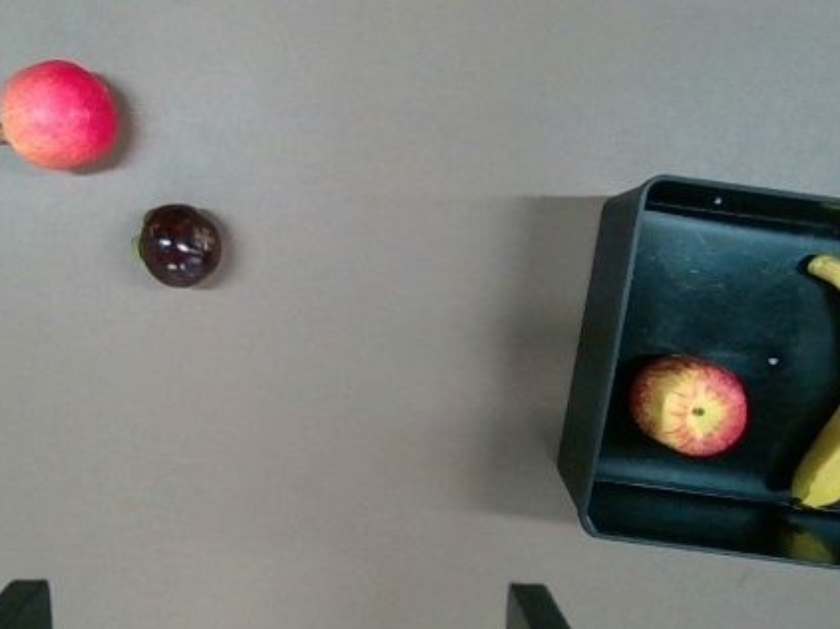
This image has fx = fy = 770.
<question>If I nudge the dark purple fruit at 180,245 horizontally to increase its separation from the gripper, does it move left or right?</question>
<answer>left</answer>
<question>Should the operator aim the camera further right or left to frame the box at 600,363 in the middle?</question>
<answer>right</answer>
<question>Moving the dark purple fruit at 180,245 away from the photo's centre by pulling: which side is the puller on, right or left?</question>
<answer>left</answer>
